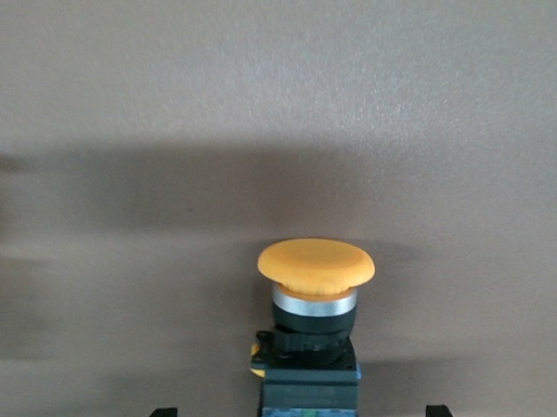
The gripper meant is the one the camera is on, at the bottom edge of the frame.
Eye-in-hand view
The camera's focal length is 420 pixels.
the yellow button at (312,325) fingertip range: 0.043 metres
